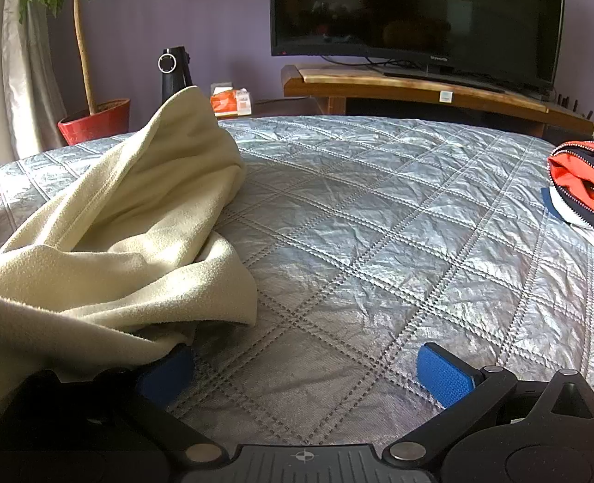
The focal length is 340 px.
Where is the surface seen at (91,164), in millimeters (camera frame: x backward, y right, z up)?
(-346, -240, 95)

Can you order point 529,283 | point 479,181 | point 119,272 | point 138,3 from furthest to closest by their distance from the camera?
point 138,3 → point 479,181 → point 529,283 → point 119,272

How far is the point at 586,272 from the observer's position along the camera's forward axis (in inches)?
6.97

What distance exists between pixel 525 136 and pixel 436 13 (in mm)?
605

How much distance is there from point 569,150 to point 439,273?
13.7 centimetres

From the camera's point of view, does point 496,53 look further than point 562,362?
Yes

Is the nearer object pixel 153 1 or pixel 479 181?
pixel 479 181

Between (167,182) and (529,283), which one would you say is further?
(167,182)

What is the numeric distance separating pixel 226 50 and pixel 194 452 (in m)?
1.247

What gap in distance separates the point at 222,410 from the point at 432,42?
1057 millimetres

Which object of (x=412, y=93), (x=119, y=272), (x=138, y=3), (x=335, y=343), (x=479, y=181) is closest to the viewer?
(x=119, y=272)

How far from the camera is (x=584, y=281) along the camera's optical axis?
0.553ft

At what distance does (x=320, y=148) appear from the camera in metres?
0.339

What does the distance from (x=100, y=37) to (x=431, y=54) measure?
44.35 inches

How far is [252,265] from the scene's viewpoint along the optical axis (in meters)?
0.189

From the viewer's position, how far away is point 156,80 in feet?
3.544

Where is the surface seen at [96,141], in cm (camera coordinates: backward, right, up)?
(-42.2, -28.8, 14.9)

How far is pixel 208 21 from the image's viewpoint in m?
0.989

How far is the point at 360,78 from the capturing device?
78.0cm

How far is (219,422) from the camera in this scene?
11.3cm

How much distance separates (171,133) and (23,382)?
17.6cm

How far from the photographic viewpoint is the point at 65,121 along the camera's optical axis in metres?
0.825

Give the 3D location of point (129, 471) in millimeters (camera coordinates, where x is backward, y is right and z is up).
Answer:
(-43, -29, -37)
